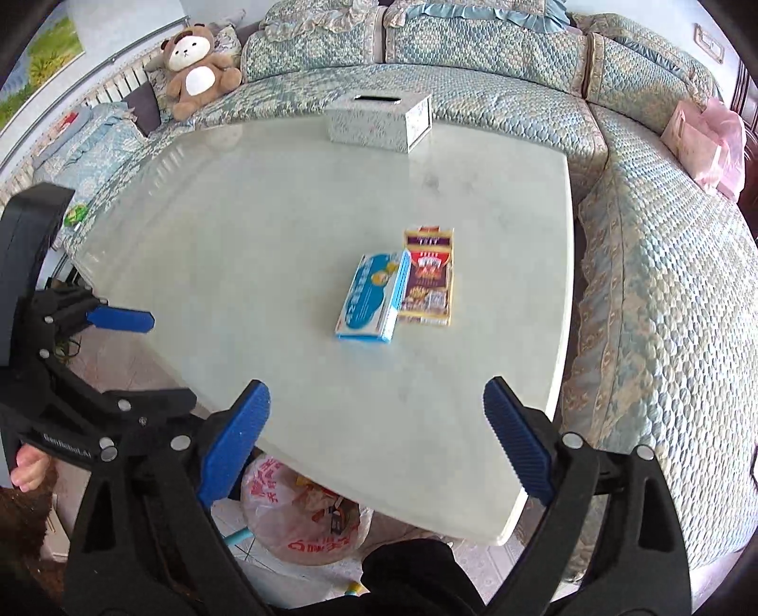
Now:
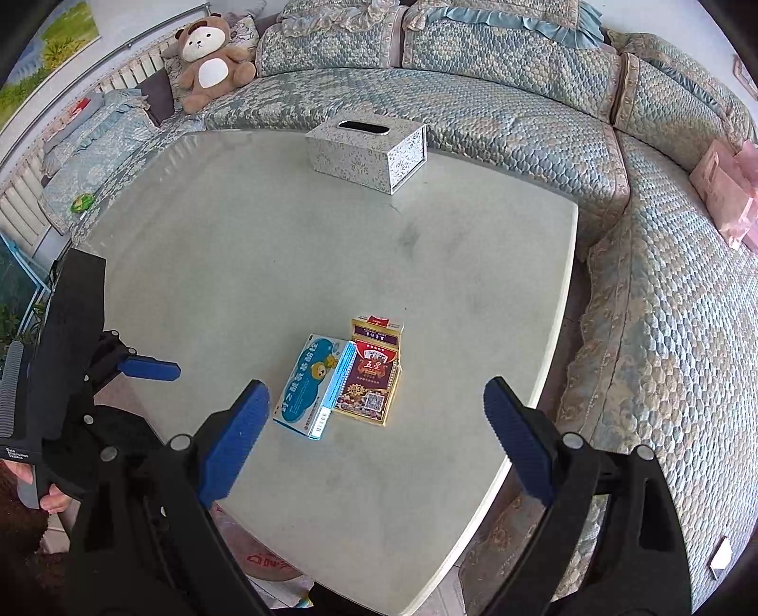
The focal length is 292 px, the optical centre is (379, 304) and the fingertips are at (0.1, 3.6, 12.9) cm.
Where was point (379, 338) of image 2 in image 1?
[432, 242]
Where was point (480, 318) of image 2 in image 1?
[508, 232]
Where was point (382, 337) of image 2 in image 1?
[435, 241]
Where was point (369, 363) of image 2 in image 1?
[424, 269]
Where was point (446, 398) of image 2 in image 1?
[496, 299]
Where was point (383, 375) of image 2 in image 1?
[439, 276]
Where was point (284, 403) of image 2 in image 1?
[347, 316]
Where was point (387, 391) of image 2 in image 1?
[447, 289]
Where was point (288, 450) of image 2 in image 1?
[355, 362]
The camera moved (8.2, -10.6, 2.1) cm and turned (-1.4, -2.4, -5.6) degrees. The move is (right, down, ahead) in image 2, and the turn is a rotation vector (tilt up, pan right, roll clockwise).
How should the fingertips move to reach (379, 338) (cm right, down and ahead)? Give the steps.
In image 1: (432, 242)
Lens distortion: small
Without the rotation = (432, 242) rotated by (1.4, 2.4, 5.6) degrees = (451, 240)
Parallax in y = 240 − 338 = -98 px
Pixels from centre = 240 − 304 = -64 px
Depth = (focal length × move down − pixels from centre × move ahead) ÷ parallax = (292 × (-10.6) − (-64) × 2.1) ÷ (-98) = (-3095.2 − (-134.4)) ÷ (-98) = -2960.8 ÷ (-98) = 30.2 cm
Right of the camera = (x − centre x) × depth ÷ focal length = (379 − 379) × 30.2 ÷ 292 = 0.0 cm
Down from the camera = (y − centre y) × depth ÷ focal length = (338 − 304) × 30.2 ÷ 292 = 3.5 cm
Offset = (right, down, depth) − fingertips = (0.0, 3.5, 30.2) − (0.1, 3.6, 12.9) = (-0.1, -0.1, 17.3) cm
Between the fingers? no
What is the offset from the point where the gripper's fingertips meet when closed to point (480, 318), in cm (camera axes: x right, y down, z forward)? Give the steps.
In image 1: (508, 232)
Lens distortion: too large to triangulate
Estimated depth ≈ 34.1 cm
Right of the camera ≈ 12.2 cm
Down from the camera ≈ 1.8 cm
Offset = (right, down, depth) − fingertips = (12.2, 1.8, 34.1) − (0.1, 3.6, 12.9) = (12.1, -1.8, 21.2) cm
Between the fingers? no
